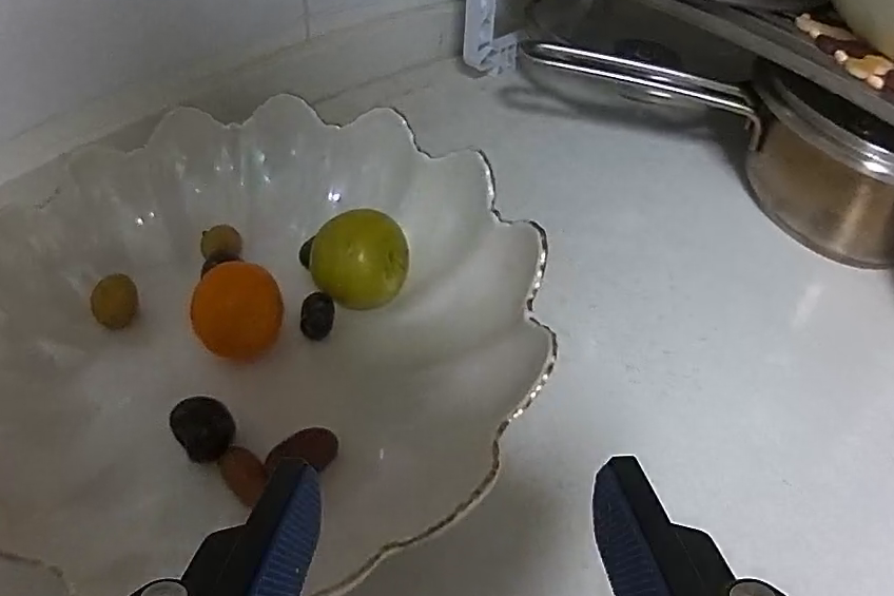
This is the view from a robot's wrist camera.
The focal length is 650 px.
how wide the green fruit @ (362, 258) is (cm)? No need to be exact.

Around 5 cm, I'd say.

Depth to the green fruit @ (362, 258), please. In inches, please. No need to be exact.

Around 12 in.

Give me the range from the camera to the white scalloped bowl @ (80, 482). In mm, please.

Around 244 mm.

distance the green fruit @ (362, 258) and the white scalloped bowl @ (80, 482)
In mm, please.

About 167 mm apart.

